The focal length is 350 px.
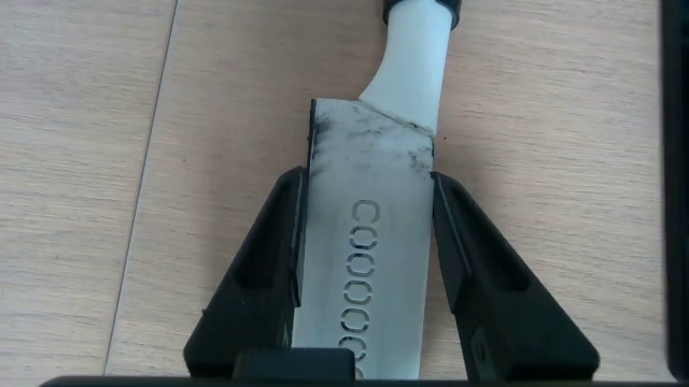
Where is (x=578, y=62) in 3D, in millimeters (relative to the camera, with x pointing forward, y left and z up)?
(154, -105, 58)

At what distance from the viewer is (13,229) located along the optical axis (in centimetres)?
13.4

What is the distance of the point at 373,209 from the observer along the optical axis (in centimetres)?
12.3

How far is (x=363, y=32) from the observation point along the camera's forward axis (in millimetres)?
153

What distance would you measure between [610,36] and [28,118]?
9.95 inches

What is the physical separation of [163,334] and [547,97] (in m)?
0.184

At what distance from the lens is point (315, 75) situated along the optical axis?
14.9cm

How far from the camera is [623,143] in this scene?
14.9cm

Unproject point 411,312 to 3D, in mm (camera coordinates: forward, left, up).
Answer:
(118, -23, -40)

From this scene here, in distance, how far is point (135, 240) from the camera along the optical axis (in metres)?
0.135

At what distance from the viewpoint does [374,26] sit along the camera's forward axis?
0.153m

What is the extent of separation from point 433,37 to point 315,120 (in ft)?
0.183

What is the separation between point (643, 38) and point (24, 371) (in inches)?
11.25

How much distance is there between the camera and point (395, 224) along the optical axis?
4.83 inches

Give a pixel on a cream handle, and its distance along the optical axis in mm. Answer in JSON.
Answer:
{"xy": [413, 67], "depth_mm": 130}
